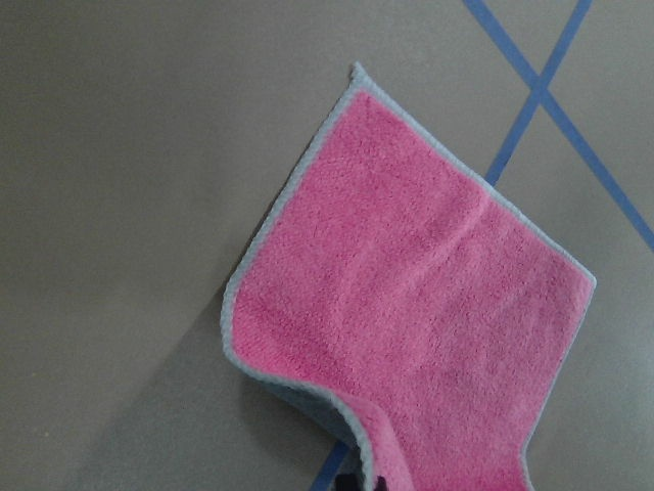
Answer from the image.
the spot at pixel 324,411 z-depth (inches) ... 8.5
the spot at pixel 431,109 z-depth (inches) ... 10.0
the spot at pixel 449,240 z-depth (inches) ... 10.5
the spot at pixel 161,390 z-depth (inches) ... 8.1
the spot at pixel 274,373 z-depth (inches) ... 8.9
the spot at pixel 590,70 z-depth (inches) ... 12.1
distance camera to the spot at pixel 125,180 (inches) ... 7.4
